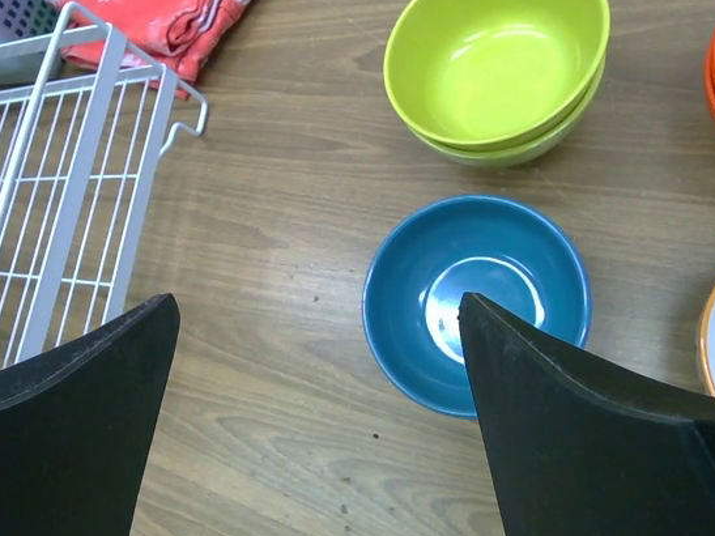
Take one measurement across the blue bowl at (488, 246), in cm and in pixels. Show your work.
Real size ≈ 11.5 cm
Edges: (377, 359), (565, 235)
Size in the image = √((565 - 377)² + (359 - 235)²) = 225 px
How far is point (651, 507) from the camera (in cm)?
6.1
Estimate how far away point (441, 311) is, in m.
0.308
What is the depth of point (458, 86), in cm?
30.7
